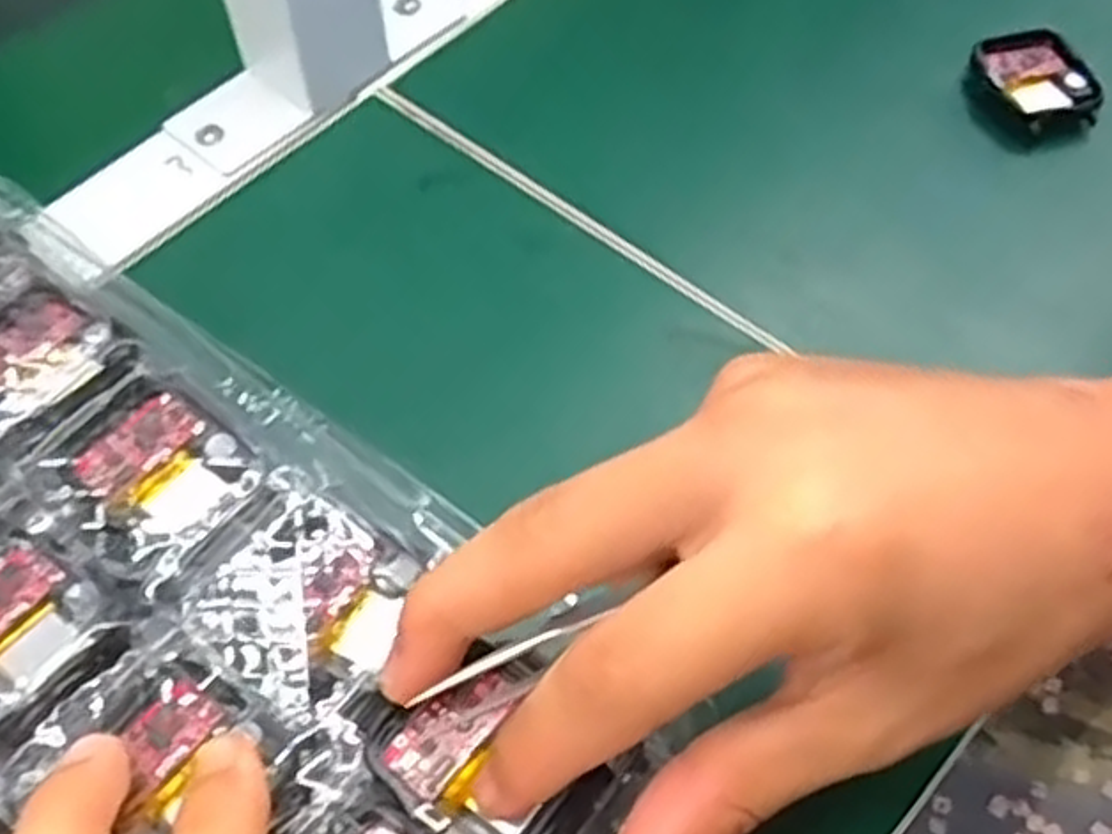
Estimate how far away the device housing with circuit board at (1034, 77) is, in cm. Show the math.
Endpoints: (965, 87), (1101, 87)
True size ≈ 4.9 cm
Apparent size = 1101 - 965 = 136 px
Focal length ≈ 1100 px
Distance = focal length · true size / apparent size = 1100 · 4.9 / 136 = 39.6 cm
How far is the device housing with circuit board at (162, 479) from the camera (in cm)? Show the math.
Endpoints: (79, 543), (210, 412)
True size ≈ 4.4 cm
Apparent size = √((210 - 79)² + (543 - 412)²) = 185 px
Distance = focal length · true size / apparent size = 1100 · 4.4 / 185 = 26.2 cm
